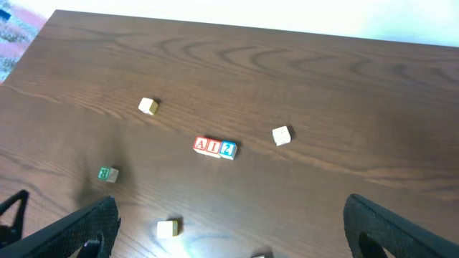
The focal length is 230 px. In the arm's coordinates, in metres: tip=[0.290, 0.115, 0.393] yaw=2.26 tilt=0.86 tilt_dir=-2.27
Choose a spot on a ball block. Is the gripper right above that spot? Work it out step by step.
Ball block: pixel (166, 226)
Spot straight below the gripper: (270, 227)
Offset right in the picture ≈ -0.204 m
Offset up in the picture ≈ 0.000 m
Picture right, in the arm's axes = (cos(yaw), sin(yaw)) = (cos(2.26), sin(2.26)) = (-0.636, 0.772)
Picture up, in the arm's axes = (-sin(yaw), cos(yaw)) = (-0.772, -0.636)
Move = offset right × picture right + offset up × picture up = -0.204 × (-0.636, 0.772) + 0.000 × (-0.772, -0.636) = (0.130, -0.157) m
Goal = tip + move = (0.290, 0.115) + (0.130, -0.157) = (0.420, -0.042) m
Length of the move = √(0.130² + (-0.157)²) = 0.204 m
Lined up (within 0.02 m)? 0.204 ≥ 0.02, so no
